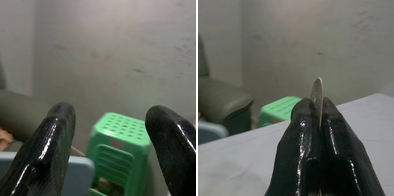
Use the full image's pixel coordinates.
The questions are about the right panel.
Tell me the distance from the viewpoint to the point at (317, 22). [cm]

About 90.5 centimetres from the camera.

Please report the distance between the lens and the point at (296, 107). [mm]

Around 85 millimetres.

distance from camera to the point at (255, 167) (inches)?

9.1 inches, roughly.

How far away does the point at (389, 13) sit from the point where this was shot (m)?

0.749 metres.

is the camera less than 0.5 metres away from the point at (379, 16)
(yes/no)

no

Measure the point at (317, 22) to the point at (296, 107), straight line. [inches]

Close to 36.6 inches.

